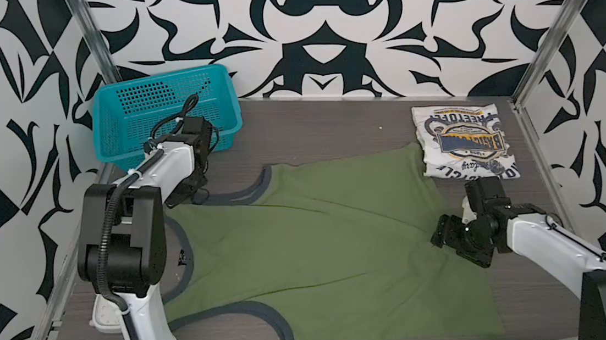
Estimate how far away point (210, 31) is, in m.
1.101
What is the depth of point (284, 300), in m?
0.854
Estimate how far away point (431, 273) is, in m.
0.890
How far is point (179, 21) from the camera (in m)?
1.082
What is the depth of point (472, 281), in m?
0.883
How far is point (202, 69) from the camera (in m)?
1.164
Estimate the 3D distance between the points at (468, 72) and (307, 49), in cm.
47.1
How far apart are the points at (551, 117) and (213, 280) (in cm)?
96.2
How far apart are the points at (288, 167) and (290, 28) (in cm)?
36.7
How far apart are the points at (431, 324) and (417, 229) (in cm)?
20.9
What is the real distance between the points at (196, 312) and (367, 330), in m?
0.343
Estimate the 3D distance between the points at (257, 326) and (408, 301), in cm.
31.1
